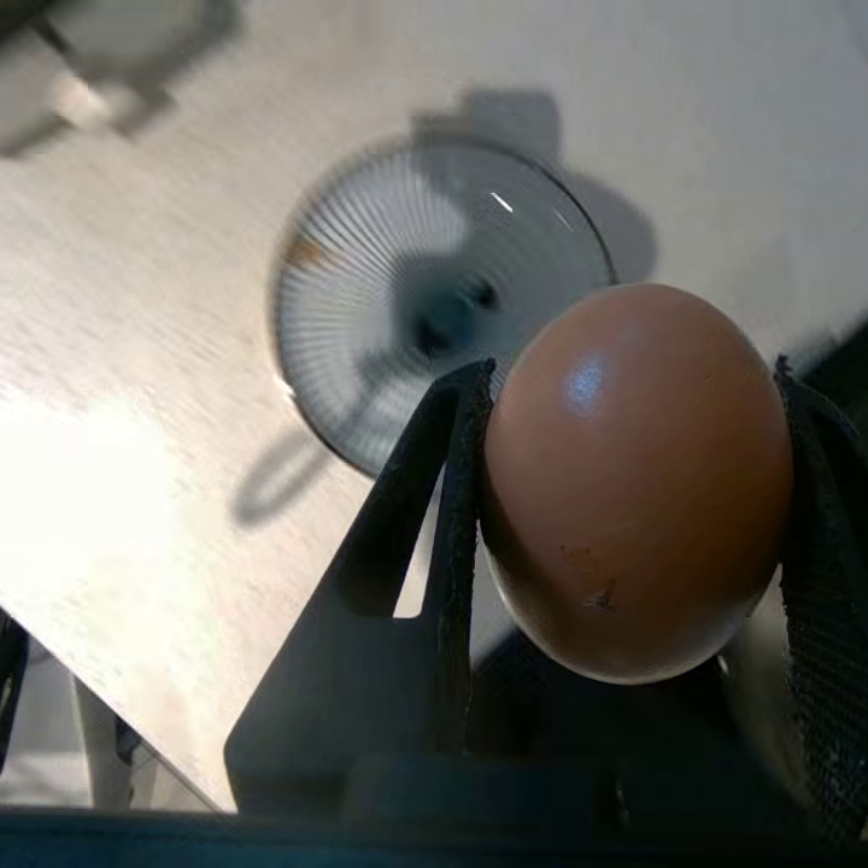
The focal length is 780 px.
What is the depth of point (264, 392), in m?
0.380
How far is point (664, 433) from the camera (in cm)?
10.6
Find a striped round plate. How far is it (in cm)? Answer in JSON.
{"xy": [346, 300], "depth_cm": 38.2}
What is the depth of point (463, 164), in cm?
39.2
